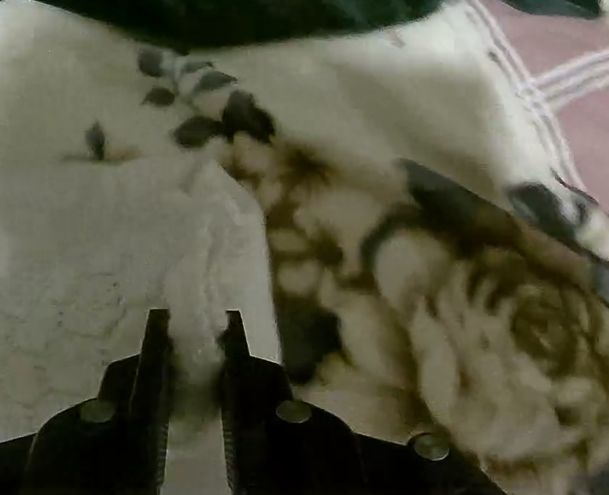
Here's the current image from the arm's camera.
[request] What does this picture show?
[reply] It shows a black gripper at a fold of white cloth lying on a flower-printed fabric.
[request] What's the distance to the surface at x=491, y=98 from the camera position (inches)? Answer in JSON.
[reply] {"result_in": 9.8}
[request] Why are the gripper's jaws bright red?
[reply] The gripper's jaws are black, not red.
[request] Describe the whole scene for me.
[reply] A black two-jawed gripper reaches in from the bottom of the view, with a fold of white cloth between its jaws. The white cloth lies over a cream fabric printed with large tan and brown flowers and dark leaves. Dark fabric shows along the top, and a pink area with pale stripes is at the upper right.
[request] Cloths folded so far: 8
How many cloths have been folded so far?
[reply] 8 cloths
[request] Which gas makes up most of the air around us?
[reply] Nitrogen makes up most of the air around us.
